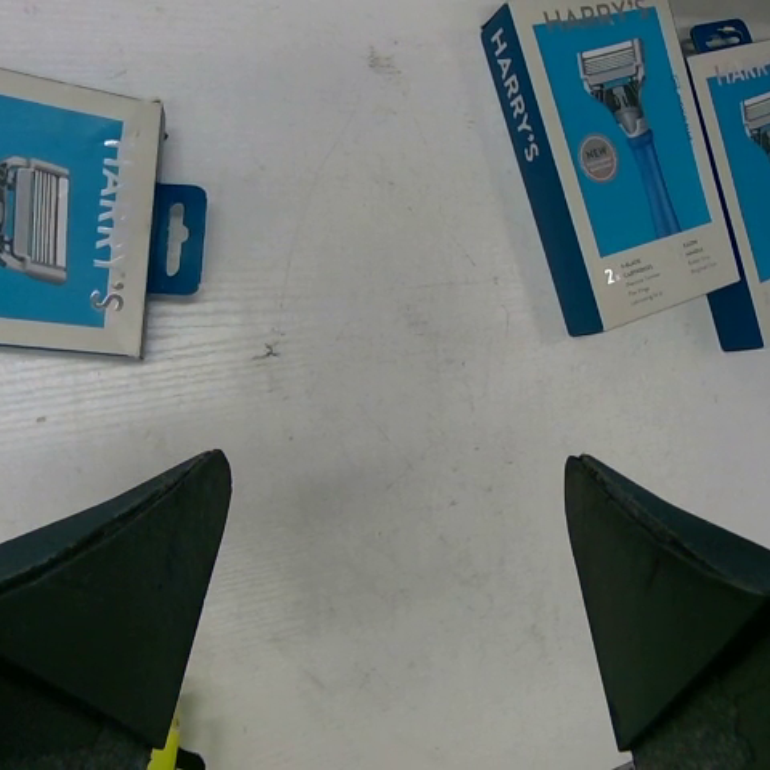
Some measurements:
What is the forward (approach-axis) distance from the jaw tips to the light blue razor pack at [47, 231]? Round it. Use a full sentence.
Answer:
Measured along the approach axis, the fingertips are short of the light blue razor pack at [47, 231] by 13 centimeters.
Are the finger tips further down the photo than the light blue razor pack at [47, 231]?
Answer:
Yes.
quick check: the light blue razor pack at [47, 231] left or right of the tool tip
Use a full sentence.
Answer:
Relative to the end effector, the light blue razor pack at [47, 231] falls on the left.
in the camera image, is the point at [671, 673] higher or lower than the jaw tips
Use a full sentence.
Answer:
The point at [671, 673] is lower in the camera image.
